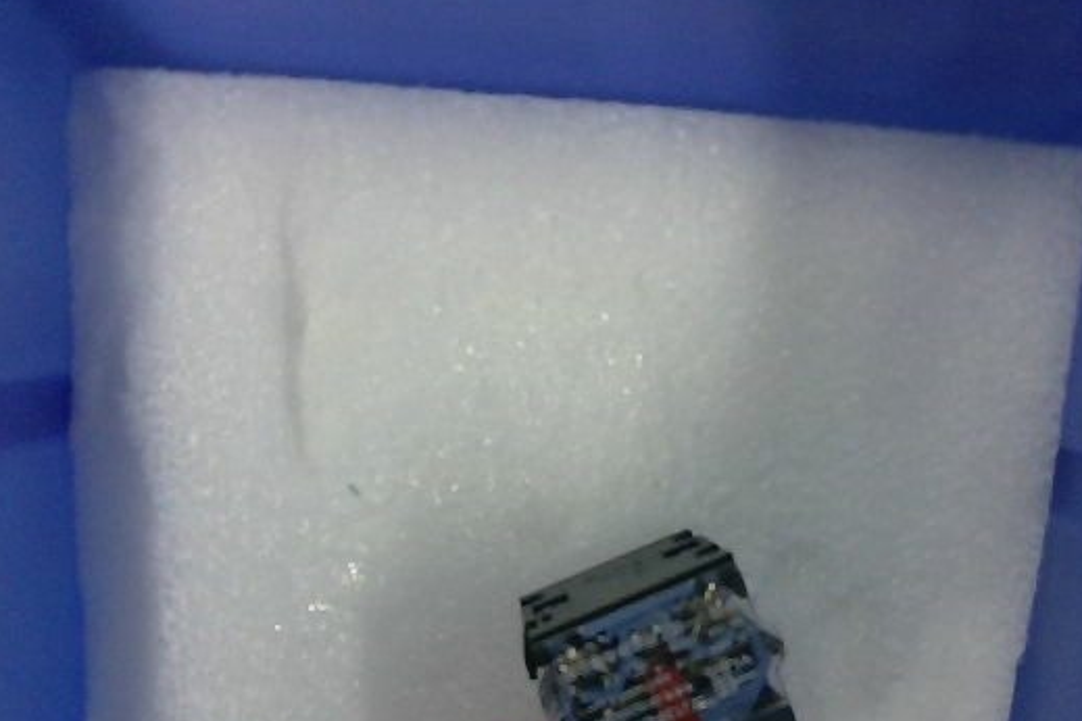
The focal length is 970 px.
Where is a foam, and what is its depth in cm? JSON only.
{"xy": [422, 351], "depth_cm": 18.6}
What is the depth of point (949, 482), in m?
0.190
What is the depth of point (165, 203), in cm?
18.1
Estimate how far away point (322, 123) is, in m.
0.179
